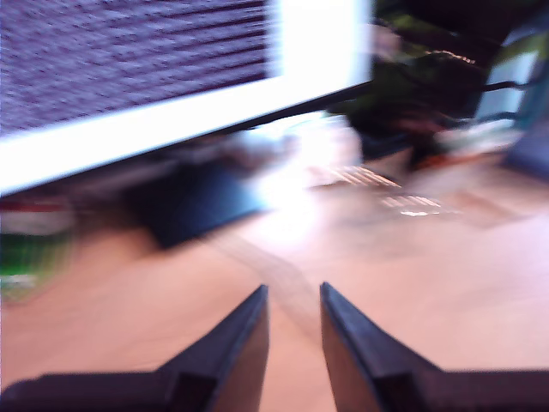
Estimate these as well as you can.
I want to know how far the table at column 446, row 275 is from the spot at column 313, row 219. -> 18.3 centimeters
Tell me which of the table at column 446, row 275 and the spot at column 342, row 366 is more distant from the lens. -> The table at column 446, row 275
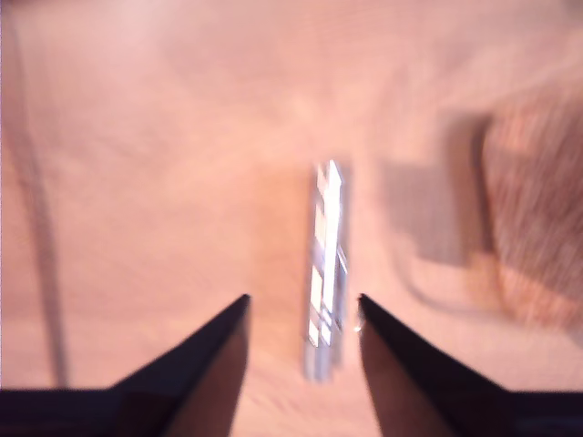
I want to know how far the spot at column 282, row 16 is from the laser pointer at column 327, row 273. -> 14.1 centimeters
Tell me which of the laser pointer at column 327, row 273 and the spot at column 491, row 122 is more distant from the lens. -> The laser pointer at column 327, row 273
